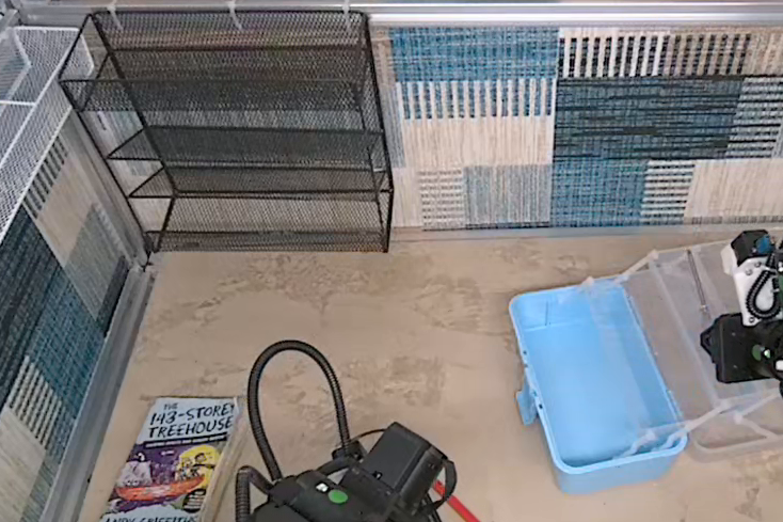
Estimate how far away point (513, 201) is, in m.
1.24
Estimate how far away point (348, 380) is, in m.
1.07
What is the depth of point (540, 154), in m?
1.17
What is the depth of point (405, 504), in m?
0.69
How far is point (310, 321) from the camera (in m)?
1.14
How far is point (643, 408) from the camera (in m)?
1.04
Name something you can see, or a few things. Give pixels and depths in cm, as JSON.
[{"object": "blue plastic tool box", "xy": [597, 396], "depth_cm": 105.0}, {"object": "black wire mesh shelf", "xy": [282, 149], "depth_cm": 116.2}, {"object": "colourful paperback book", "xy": [171, 477], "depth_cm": 94.9}]
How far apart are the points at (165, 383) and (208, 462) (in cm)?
17.2
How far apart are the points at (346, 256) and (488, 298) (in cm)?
23.1
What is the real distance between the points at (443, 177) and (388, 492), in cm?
63.9
